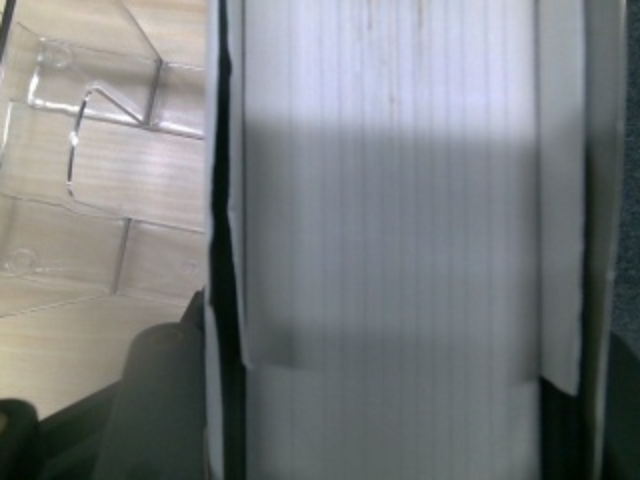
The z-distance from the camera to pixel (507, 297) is 0.064 m.
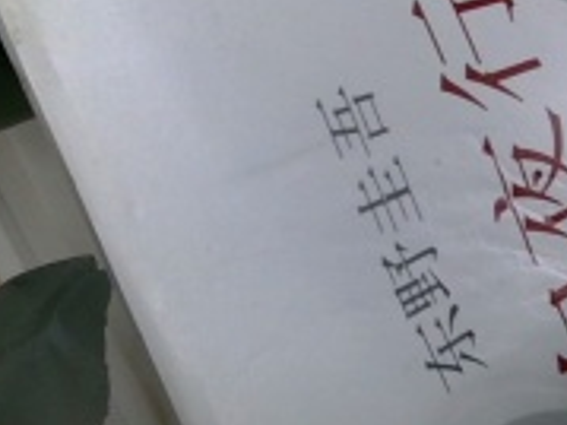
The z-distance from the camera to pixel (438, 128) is 0.091 m.
